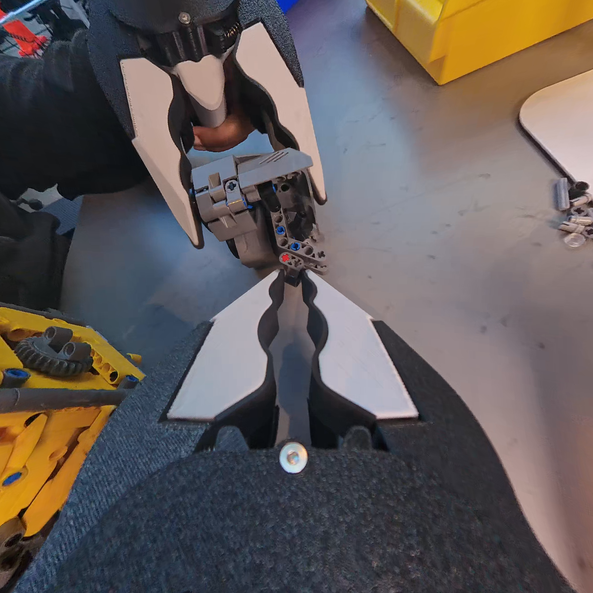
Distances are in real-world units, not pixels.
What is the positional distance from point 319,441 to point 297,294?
0.097 meters

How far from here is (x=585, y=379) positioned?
0.126 meters

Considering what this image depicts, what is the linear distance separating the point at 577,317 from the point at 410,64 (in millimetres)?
264

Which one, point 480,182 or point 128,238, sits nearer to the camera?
point 480,182

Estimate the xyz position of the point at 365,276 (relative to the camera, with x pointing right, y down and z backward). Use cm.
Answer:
(4.9, -1.4, -17.8)

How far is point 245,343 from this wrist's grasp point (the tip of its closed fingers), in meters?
0.076

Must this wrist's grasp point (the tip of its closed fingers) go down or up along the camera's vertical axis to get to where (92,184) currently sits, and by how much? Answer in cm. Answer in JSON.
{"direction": "up", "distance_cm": 12.0}

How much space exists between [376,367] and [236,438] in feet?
0.145

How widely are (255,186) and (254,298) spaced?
0.059m

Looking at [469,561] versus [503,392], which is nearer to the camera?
[469,561]

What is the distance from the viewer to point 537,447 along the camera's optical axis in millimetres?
122

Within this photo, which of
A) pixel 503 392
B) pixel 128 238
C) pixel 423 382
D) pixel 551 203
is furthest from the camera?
pixel 128 238

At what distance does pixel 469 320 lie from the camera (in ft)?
0.492

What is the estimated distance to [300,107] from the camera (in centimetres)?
14.6

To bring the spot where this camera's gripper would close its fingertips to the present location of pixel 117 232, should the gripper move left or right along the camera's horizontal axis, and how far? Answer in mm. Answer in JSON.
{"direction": "left", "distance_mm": 194}

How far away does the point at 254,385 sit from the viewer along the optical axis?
0.070 m

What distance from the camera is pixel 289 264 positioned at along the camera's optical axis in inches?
5.53

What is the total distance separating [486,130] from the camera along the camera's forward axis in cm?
19.3

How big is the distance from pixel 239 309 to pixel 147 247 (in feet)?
0.661

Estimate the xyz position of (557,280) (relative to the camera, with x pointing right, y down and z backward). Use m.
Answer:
(0.152, -0.009, -0.145)

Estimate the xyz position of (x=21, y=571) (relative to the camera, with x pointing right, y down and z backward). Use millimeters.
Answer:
(-115, 115, -104)

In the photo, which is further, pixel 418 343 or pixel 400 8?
pixel 400 8

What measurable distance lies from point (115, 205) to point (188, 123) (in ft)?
0.562

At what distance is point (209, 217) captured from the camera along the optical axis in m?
0.127

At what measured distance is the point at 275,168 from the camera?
125 millimetres

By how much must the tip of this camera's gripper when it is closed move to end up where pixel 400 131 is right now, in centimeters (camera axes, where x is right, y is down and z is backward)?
(9.0, -12.9, -6.4)

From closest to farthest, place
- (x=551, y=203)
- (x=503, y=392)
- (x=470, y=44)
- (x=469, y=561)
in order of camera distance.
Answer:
(x=469, y=561) → (x=503, y=392) → (x=551, y=203) → (x=470, y=44)
